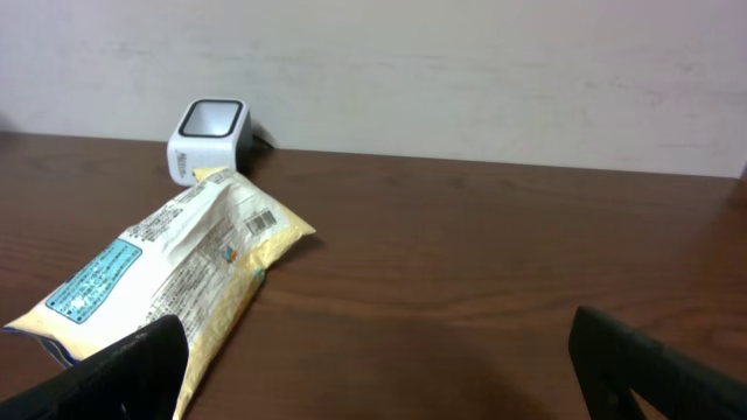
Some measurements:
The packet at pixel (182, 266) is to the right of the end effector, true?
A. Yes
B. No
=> B
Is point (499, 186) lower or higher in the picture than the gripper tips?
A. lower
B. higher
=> B
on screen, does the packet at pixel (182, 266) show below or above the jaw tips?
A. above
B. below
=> A
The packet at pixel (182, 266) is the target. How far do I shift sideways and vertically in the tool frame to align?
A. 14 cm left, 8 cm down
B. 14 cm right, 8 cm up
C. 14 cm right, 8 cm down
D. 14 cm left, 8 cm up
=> A
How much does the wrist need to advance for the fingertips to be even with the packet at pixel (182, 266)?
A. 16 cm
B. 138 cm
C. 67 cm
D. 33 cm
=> A
